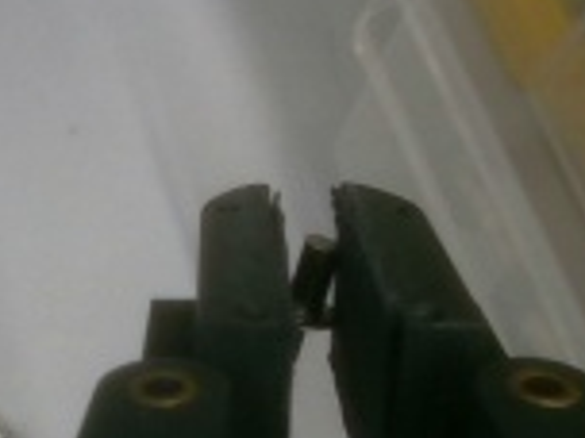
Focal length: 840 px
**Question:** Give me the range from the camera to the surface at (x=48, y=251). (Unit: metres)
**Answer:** approximately 0.237 metres

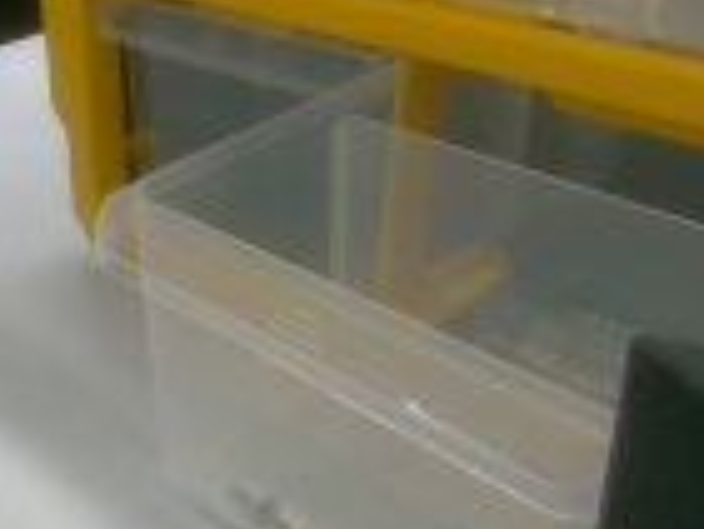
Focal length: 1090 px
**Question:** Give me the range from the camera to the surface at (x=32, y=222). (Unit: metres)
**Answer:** approximately 0.433 metres

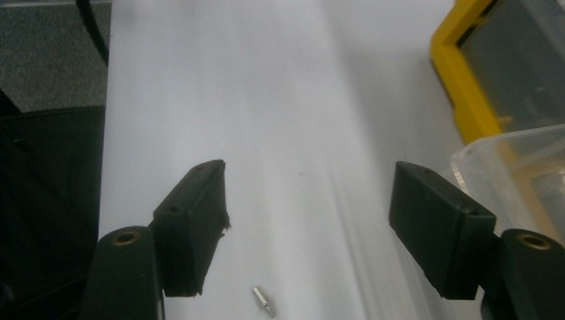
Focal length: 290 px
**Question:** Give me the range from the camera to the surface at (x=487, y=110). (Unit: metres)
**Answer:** approximately 0.234 metres

